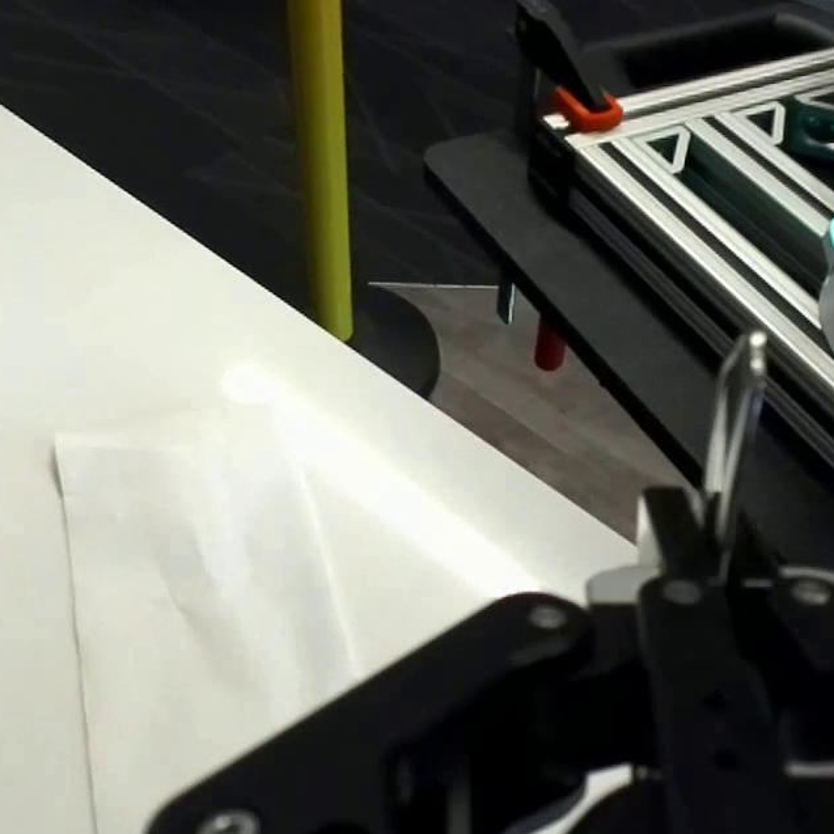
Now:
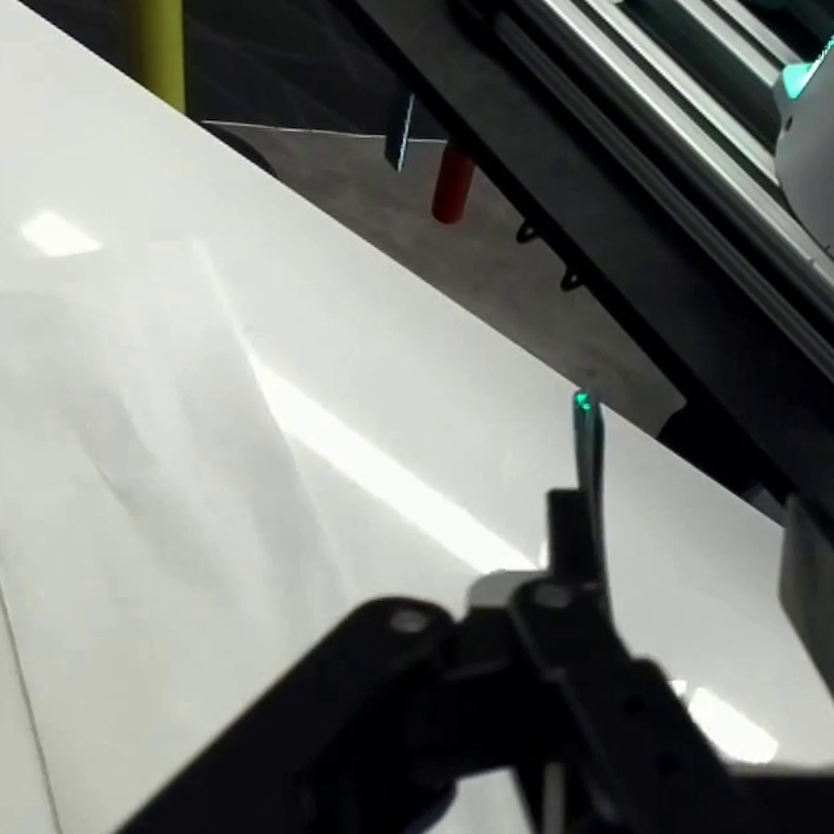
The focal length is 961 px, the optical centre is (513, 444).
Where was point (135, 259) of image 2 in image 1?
[223, 419]
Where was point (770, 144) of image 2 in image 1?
[815, 292]
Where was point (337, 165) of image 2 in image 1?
[488, 316]
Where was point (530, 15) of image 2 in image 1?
[596, 189]
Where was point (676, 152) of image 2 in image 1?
[722, 303]
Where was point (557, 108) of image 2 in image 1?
[622, 268]
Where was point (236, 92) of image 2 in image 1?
[401, 256]
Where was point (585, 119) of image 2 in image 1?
[646, 277]
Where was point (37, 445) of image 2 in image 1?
[126, 573]
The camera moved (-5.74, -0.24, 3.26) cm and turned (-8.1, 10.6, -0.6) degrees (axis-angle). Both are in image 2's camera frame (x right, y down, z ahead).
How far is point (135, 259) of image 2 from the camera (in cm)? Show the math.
Match in image 1: (223, 419)
Lens distortion: small
Corrected for the turn = (223, 419) rotated by (8.1, -10.6, 0.6) degrees = (10, 269)
Disparity in x = 10 − 135 = -125 px
Pixels from centre = 10 − 513 = -503 px
Depth = (focal length × move right − pixels from centre × move ahead) / disparity = (961 × (-5.74) − (-503) × 3.26) / (-125) = (-5516.14 − (-1639.78)) / (-125) = -3876.36 / (-125) = 31.0 cm
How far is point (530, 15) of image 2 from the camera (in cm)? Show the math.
Match in image 1: (596, 189)
Lens distortion: small
Corrected for the turn = (596, 189) rotated by (8.1, -10.6, 0.6) degrees = (421, 36)
Disparity in x = 421 − 530 = -109 px
Pixels from centre = 421 − 513 = -92 px
Depth = (focal length × move right − pixels from centre × move ahead) / disparity = (961 × (-5.74) − (-92) × 3.26) / (-109) = (-5516.14 − (-299.92)) / (-109) = -5216.22 / (-109) = 47.9 cm
